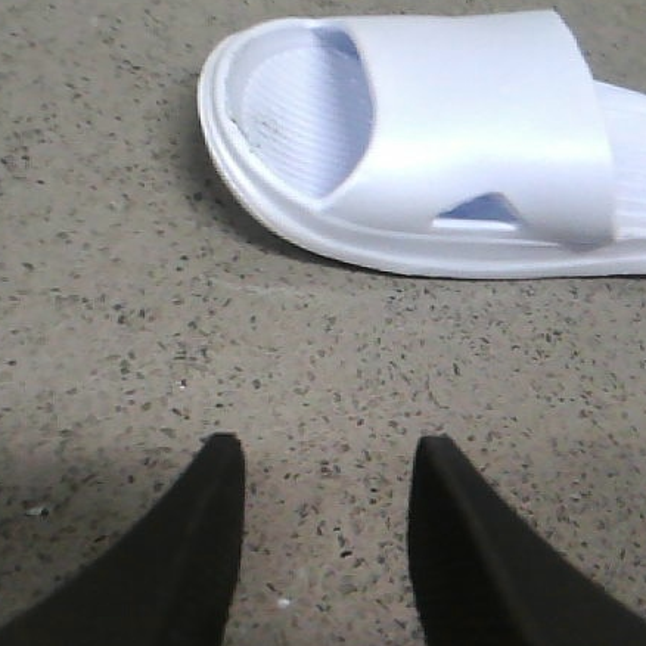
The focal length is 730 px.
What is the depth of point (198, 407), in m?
0.199
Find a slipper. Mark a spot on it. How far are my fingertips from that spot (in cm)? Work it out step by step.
Where the fingertips would meet: at (331, 487), depth ~ 11.6 cm
Slipper: at (413, 146), depth ~ 21.6 cm
Ahead = object depth - fingertip depth = 21.6 - 11.6 = 10.0 cm
Right of the fingertips ~ 2.4 cm
Down from the fingertips ~ -7.3 cm
Distance = sqrt(ahead**2 + right**2 + down**2) = sqrt(10.0**2 + 2.4**2 + (-7.3)**2) = 12.6 cm
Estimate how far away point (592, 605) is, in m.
0.072
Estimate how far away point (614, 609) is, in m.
0.072
